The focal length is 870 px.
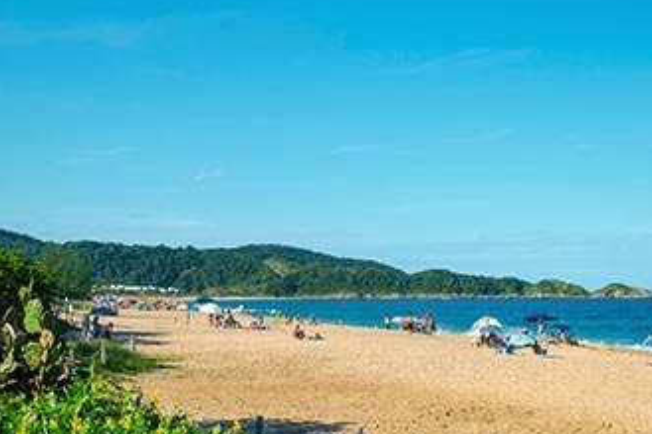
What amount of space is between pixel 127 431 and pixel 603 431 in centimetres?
1814

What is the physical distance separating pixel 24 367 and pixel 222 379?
23534 millimetres

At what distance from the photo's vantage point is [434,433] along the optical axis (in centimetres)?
1824

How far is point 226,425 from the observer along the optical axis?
1756cm

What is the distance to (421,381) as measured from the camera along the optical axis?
1155 inches

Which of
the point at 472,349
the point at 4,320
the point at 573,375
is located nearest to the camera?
the point at 4,320

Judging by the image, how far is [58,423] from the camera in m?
3.19

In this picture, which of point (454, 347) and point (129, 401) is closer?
point (129, 401)

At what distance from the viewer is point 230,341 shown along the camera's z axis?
4867 centimetres

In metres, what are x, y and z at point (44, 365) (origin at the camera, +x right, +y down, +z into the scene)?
(-1.56, 0.82, 4.73)

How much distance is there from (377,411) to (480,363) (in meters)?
17.7

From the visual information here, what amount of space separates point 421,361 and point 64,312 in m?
28.5

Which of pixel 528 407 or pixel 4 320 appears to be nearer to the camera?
pixel 4 320

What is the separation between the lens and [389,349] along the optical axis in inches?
1814

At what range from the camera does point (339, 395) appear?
24555mm

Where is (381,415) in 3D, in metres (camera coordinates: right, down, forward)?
(1.34, 4.79, 20.71)

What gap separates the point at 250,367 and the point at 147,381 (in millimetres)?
7141

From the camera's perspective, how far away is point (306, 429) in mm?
18219

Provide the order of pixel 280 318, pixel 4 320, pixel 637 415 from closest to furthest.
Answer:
pixel 4 320 → pixel 637 415 → pixel 280 318

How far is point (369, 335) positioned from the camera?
61.8 m

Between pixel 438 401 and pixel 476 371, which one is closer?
pixel 438 401

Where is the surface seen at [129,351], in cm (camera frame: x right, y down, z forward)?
(-807, 555, 3531)

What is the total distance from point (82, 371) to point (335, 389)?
851 inches
